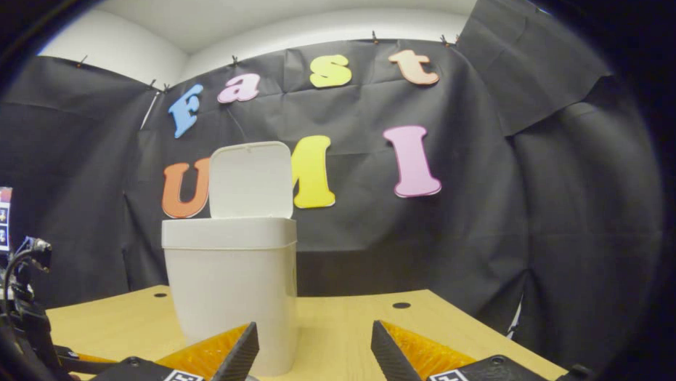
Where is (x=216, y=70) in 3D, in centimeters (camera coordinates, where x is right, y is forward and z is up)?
(-71.6, 111.7, 89.5)

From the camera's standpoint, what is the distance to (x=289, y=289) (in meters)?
0.334

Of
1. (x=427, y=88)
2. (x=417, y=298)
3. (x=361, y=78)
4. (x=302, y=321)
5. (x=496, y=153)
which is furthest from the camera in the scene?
(x=361, y=78)

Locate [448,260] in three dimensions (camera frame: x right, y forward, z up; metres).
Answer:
(0.392, 0.708, -0.260)

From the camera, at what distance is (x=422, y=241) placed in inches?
28.92

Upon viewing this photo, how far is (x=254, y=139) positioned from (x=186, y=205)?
44.3cm

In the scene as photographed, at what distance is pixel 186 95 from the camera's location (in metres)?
1.085

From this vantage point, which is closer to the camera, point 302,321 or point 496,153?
point 302,321

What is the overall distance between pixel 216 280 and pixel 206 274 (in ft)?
0.057

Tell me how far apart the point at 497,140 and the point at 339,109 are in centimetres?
64.7

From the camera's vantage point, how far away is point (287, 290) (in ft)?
1.042

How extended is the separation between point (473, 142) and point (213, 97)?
4.103 ft

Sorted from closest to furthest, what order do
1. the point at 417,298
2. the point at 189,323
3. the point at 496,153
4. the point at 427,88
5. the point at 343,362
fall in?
the point at 189,323
the point at 343,362
the point at 417,298
the point at 496,153
the point at 427,88

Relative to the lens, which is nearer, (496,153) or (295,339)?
(295,339)

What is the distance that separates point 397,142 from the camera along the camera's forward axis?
81.6 cm

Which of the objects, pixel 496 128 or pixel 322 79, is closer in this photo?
pixel 496 128

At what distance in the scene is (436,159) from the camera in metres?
0.774

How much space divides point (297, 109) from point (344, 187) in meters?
0.455

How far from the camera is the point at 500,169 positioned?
2.328 feet

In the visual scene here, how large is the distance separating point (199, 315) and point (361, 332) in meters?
0.362

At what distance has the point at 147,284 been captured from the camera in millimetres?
766

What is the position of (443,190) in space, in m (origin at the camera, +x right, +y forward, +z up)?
(0.367, 0.751, 0.013)

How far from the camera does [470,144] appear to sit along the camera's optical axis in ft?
2.480
